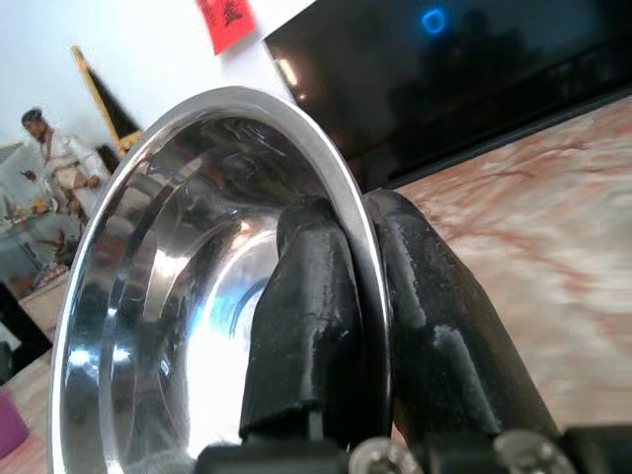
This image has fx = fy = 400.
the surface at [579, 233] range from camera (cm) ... 39.0
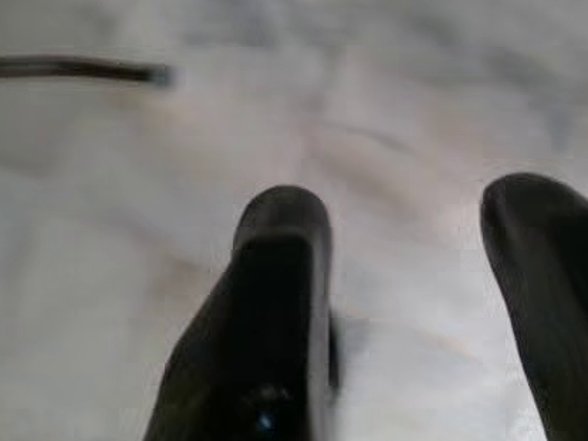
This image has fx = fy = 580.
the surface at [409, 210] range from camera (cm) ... 63.6
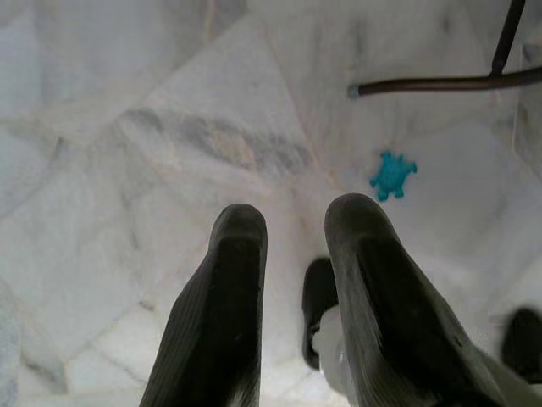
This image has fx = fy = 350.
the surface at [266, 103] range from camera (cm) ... 67.4
